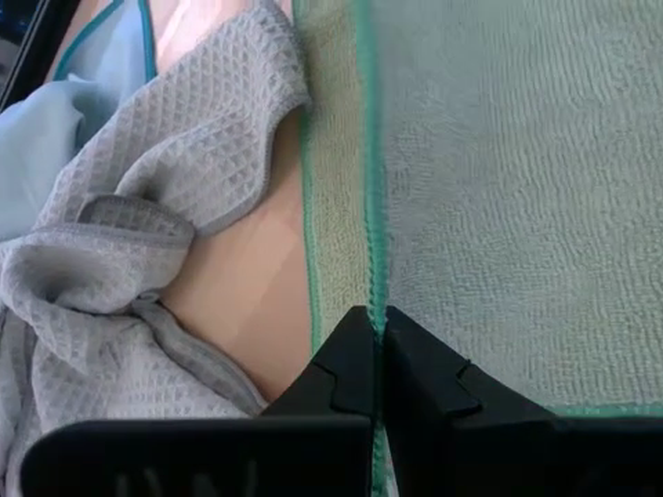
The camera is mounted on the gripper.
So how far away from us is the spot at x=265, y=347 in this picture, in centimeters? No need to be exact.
21cm
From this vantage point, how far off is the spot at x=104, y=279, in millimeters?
227mm
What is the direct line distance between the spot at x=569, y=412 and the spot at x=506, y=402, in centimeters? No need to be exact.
9cm
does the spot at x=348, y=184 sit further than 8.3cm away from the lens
yep
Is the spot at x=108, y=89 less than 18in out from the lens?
yep
